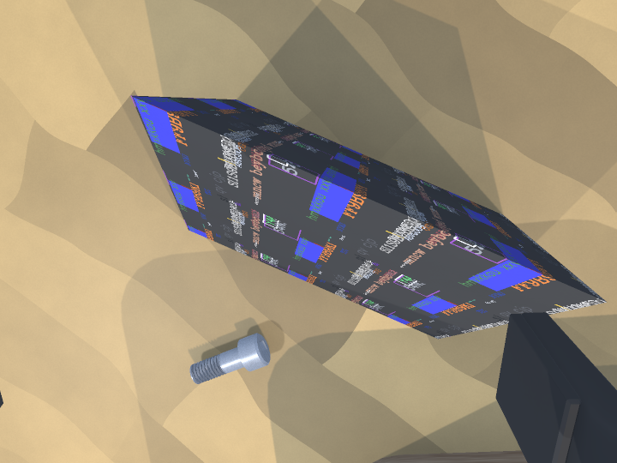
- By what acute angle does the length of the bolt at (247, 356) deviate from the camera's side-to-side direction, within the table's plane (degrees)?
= 24
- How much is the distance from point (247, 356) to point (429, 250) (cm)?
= 15.1
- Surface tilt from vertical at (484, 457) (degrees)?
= 0
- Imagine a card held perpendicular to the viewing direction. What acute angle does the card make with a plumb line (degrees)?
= 75
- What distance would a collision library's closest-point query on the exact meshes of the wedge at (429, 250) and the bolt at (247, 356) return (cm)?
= 3.8
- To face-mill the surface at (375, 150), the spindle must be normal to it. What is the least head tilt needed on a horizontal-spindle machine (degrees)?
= 90
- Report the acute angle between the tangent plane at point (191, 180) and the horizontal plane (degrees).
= 59
